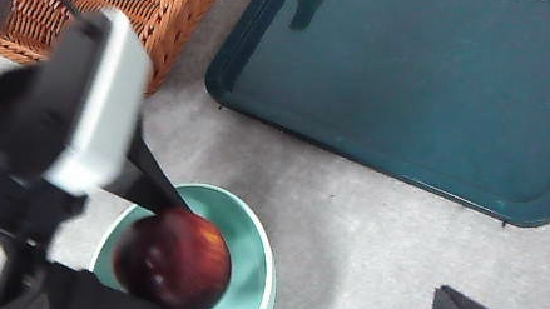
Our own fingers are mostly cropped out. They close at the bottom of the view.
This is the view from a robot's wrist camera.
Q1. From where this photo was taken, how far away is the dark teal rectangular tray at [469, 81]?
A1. 367 mm

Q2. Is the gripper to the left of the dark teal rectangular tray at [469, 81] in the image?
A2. Yes

